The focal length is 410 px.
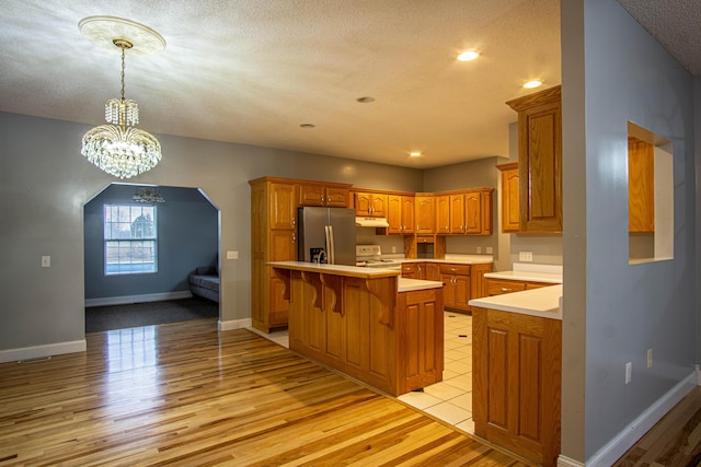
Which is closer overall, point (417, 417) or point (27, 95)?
point (417, 417)

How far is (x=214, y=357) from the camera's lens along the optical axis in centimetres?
454

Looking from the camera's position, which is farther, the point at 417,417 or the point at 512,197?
the point at 512,197

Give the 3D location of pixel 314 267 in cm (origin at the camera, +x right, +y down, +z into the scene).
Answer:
(-34, 32, 384)

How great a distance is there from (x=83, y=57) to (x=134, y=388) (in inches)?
109

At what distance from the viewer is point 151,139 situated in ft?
10.6

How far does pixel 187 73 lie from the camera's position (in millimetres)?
3406

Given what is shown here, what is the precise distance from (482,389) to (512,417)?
225 mm

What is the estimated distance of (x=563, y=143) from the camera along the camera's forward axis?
213cm

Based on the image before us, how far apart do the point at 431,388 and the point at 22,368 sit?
163 inches

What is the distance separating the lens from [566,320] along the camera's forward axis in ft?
6.94

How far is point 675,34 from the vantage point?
8.85ft

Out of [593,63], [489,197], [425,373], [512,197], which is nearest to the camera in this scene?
[593,63]

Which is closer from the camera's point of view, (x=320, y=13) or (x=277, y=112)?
(x=320, y=13)

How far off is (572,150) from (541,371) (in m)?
1.22

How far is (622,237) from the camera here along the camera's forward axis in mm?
2377

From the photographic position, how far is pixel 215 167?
578cm

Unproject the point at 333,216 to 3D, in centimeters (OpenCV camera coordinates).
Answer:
(-25, -26, 601)

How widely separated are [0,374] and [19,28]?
330 centimetres

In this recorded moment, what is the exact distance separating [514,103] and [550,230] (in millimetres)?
852

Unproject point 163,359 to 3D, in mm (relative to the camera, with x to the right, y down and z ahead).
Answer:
(-2068, 1395, 4496)

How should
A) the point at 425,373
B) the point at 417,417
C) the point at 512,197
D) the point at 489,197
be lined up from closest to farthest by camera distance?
1. the point at 417,417
2. the point at 425,373
3. the point at 512,197
4. the point at 489,197

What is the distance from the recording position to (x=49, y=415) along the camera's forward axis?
3.08m
